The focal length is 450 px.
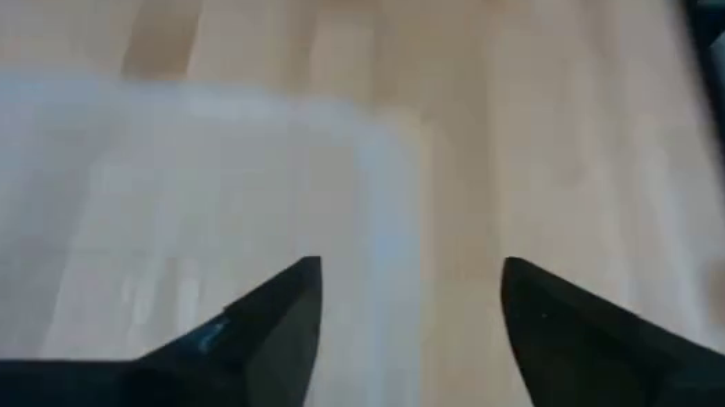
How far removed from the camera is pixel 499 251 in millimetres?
310

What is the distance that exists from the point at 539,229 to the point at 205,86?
0.26 meters

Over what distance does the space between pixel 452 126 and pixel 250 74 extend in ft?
0.52

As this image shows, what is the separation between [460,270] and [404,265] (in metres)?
0.04

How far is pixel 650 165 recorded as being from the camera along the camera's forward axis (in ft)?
1.14

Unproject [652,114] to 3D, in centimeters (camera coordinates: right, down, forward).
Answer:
(23.6, -7.3, 36.5)

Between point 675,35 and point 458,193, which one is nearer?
point 458,193

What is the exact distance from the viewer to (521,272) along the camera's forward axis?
0.10 m

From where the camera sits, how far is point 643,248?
323mm

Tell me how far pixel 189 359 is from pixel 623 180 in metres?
0.36

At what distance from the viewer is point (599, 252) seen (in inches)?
12.50

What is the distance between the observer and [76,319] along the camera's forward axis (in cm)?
26.4

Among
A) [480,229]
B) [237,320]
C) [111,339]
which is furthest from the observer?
[480,229]

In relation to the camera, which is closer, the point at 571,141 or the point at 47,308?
the point at 47,308

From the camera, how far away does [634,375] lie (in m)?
0.06

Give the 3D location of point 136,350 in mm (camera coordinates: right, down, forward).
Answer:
(-134, 87, 263)

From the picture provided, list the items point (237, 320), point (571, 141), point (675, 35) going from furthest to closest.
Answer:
point (675, 35), point (571, 141), point (237, 320)

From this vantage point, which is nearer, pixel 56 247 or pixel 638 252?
pixel 56 247

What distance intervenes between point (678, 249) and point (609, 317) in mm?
317

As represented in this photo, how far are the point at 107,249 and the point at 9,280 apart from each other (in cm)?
5.8

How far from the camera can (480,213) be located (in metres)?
0.32

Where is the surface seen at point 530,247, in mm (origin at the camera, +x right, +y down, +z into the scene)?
(117, 30, 313)

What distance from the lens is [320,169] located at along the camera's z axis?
315mm
